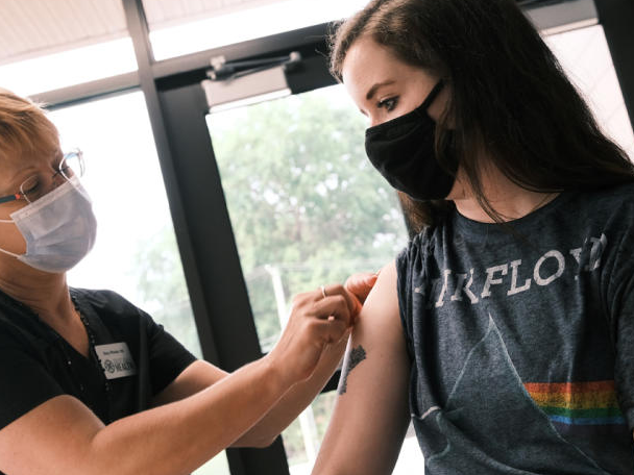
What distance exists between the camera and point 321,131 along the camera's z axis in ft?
10.8

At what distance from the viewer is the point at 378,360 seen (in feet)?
4.46

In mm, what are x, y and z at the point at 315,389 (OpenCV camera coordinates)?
(-4, 354, 1836)

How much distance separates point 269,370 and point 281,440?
5.78 ft

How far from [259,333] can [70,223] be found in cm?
148

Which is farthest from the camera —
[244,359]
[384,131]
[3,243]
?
[244,359]

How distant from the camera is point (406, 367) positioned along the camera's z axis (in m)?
1.35

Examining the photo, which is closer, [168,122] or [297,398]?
[297,398]

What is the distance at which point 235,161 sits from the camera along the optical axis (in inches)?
129

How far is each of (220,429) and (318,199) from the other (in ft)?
6.31

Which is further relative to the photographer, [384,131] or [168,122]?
[168,122]

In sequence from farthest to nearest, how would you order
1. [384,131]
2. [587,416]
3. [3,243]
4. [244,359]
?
[244,359], [3,243], [384,131], [587,416]

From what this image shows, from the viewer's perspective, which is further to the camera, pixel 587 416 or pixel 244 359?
pixel 244 359

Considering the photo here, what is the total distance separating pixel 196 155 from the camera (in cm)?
326

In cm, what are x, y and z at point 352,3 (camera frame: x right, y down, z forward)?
(16, -104, 351)

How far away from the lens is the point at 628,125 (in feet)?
11.0

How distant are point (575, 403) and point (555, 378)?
42 millimetres

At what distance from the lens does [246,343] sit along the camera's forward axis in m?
3.14

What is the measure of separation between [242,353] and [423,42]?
2.08 meters

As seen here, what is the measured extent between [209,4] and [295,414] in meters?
2.29

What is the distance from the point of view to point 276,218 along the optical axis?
3261 millimetres

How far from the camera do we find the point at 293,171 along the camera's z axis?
10.8 feet

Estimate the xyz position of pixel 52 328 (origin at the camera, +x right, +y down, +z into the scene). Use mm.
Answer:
(-569, 196, 1704)
